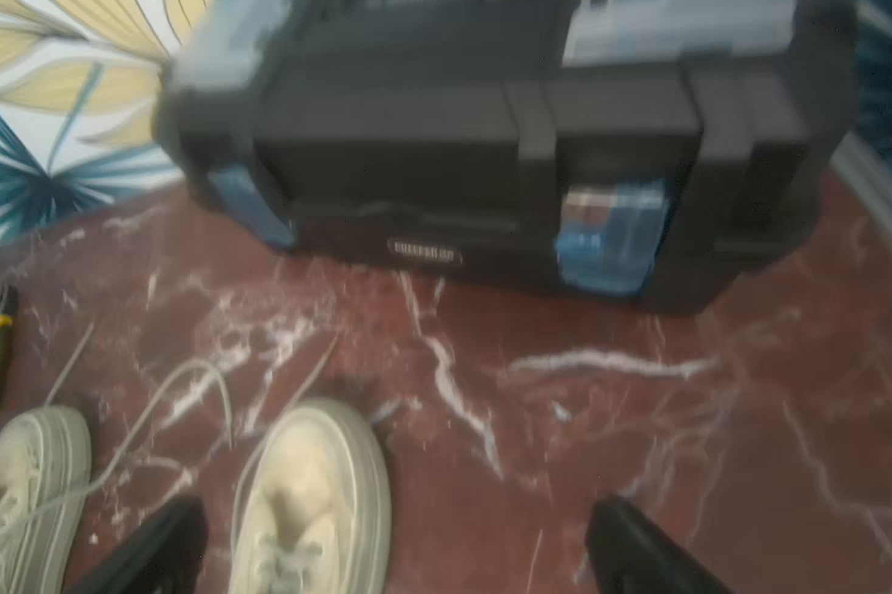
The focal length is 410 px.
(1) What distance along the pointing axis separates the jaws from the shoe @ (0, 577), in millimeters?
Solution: 124 millimeters
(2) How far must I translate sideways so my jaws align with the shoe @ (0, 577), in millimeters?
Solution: left 308 millimeters
